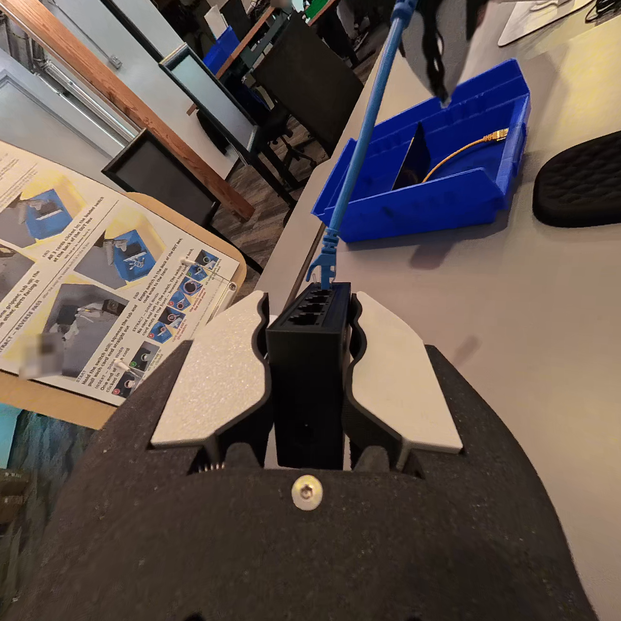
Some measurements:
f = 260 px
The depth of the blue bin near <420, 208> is 381 mm.
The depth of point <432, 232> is 424 mm.
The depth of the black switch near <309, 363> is 83 mm.
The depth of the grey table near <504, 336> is 289 mm.
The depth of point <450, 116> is 439 mm.
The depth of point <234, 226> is 3400 mm.
